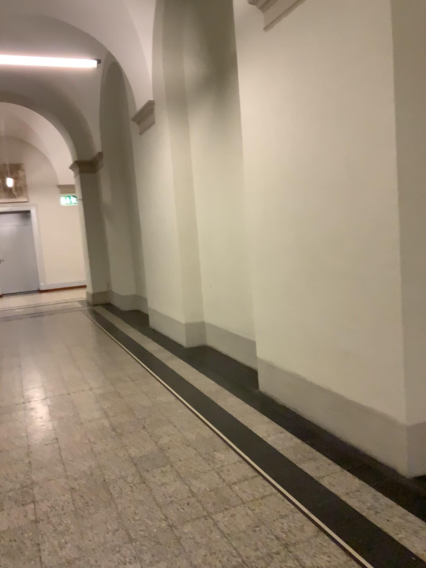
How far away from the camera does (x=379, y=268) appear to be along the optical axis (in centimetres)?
260

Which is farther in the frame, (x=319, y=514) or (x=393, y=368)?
(x=393, y=368)

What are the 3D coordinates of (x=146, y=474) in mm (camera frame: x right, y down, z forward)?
(-387, 1163, 2791)

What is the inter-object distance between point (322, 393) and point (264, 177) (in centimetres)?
164

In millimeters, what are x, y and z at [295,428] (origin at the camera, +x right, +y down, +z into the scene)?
(573, 1037, 3260)

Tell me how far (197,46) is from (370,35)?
2.73 meters

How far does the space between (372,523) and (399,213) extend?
1.51 m

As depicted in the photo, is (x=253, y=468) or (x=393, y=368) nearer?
(x=393, y=368)

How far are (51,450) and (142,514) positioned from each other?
110 centimetres

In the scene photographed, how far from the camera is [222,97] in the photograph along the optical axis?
465cm

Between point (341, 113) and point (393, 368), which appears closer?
point (393, 368)

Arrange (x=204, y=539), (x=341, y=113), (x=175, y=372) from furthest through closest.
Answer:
1. (x=175, y=372)
2. (x=341, y=113)
3. (x=204, y=539)

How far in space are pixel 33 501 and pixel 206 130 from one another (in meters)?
3.71

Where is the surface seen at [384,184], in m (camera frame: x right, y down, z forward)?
(0.91, -0.49, 2.49)

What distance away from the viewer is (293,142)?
3230 mm

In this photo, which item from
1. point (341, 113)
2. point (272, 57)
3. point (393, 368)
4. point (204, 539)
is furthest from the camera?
point (272, 57)

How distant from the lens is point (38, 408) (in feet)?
13.2

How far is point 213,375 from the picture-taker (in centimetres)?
459

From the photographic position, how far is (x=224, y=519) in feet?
7.60

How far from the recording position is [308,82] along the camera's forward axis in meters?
3.00

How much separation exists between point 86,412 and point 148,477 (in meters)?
1.25

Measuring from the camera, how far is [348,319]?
2.90 metres

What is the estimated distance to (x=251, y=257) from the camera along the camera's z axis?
4.03 metres
